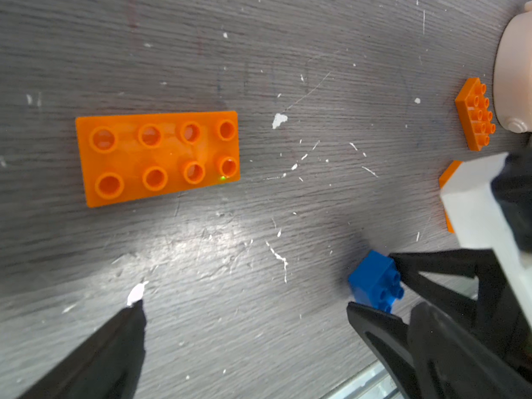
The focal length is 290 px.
<question>If the blue brick at 375,277 tows the orange brick at 144,154 behind it, which way is the pair heading in the image, right or left?</question>
<answer>right</answer>
<question>If the picture were gradually cropped from its right side, which of the blue brick at 375,277 or the orange brick at 144,154 would survive longer?</question>
<answer>the orange brick</answer>
<question>Turn the image upside down: which of the orange brick at 144,154 or the blue brick at 375,277 would now appear higher?</question>
<answer>the blue brick</answer>
<question>With scissors working down from the picture's top, which of the blue brick at 375,277 or the orange brick at 144,154 do they reach first?</question>
<answer>the orange brick</answer>
